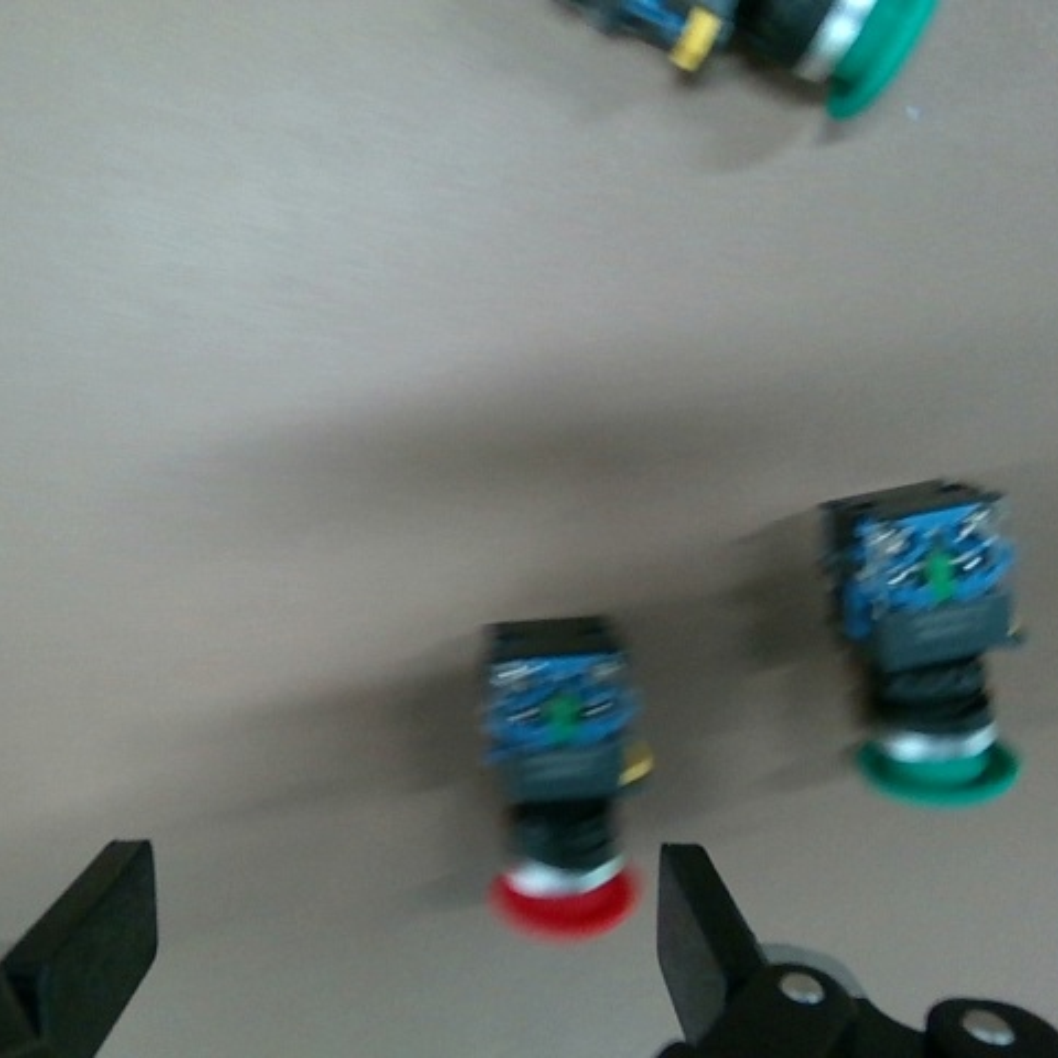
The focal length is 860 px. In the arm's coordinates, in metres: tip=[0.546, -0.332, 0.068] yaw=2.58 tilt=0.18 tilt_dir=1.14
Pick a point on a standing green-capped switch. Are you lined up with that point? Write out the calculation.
Standing green-capped switch: at (933, 642)
Spot straight below the gripper: (419, 688)
Offset right in the image ≈ 0.124 m
Offset up in the image ≈ 0.024 m
Image right, in the arm's axes = (cos(yaw), sin(yaw)) = (cos(2.58), sin(2.58)) = (-0.846, 0.533)
Image up, in the arm's axes = (-sin(yaw), cos(yaw)) = (-0.533, -0.846)
Move = offset right · image right + offset up · image up = 0.124 · (-0.846, 0.533) + 0.024 · (-0.533, -0.846) = (-0.118, 0.046) m
Target = tip + move = (0.546, -0.332) + (-0.118, 0.046) = (0.428, -0.286) m
Length of the move = √((-0.118)² + 0.046²) = 0.127 m
Lined up (within 0.02 m)? 0.127 ≥ 0.02, so no
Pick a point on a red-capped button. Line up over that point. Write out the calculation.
Red-capped button: at (556, 772)
Spot straight below the gripper: (419, 688)
Offset right in the image ≈ 0.035 m
Offset up in the image ≈ -0.009 m
Image right, in the arm's axes = (cos(yaw), sin(yaw)) = (cos(2.58), sin(2.58)) = (-0.846, 0.533)
Image up, in the arm's axes = (-sin(yaw), cos(yaw)) = (-0.533, -0.846)
Move = offset right · image right + offset up · image up = 0.035 · (-0.846, 0.533) + (-0.009) · (-0.533, -0.846) = (-0.025, 0.026) m
Target = tip + move = (0.546, -0.332) + (-0.025, 0.026) = (0.521, -0.306) m
Length of the move = √((-0.025)² + 0.026²) = 0.036 m
Lined up before the move (within 0.02 m)? 0.036 ≥ 0.02, so no
